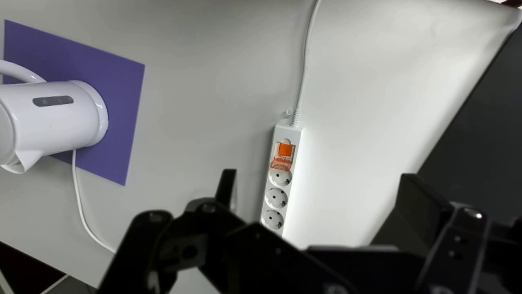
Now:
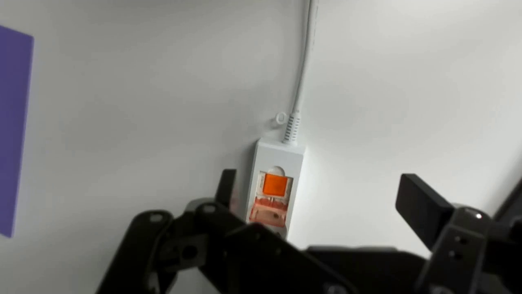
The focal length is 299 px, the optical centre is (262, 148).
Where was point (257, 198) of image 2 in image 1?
[275, 157]
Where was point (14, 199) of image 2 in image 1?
[127, 163]
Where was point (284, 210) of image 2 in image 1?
[290, 164]
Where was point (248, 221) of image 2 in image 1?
[269, 171]
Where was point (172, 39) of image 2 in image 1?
[225, 65]
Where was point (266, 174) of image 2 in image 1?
[280, 143]
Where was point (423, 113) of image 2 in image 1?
[373, 107]
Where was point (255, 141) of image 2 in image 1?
[274, 125]
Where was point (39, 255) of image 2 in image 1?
[140, 199]
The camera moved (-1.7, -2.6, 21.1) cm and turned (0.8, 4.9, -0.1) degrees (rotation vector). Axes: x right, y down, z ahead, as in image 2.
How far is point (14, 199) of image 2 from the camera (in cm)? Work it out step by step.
Match in image 1: (127, 163)
Lens distortion: small
With the camera's turn undone = (127, 163) rotated by (-0.8, -4.9, 0.1) degrees = (95, 168)
Shift in x = 95 − 14 = 81 px
Pixels from centre = 95 − 262 = -167 px
Depth = (focal length × move right − pixels from centre × move ahead) ÷ shift = (299 × (-1.7) − (-167) × 21.1) ÷ 81 = (-508.3 − (-3523.7)) ÷ 81 = 3015.4 ÷ 81 = 37.2 cm
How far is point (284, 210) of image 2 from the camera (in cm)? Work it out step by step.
Match in image 1: (290, 164)
Lens distortion: small
With the camera's turn undone = (290, 164) rotated by (-0.8, -4.9, 0.1) degrees = (264, 168)
Shift in y = 168 − 210 = -42 px
Pixels from centre = 168 − 148 = 20 px
Depth = (focal length × move down − pixels from centre × move ahead) ÷ shift = (299 × (-2.6) − 20 × 21.1) ÷ (-42) = (-777.4 − 422) ÷ (-42) = -1199.4 ÷ (-42) = 28.6 cm
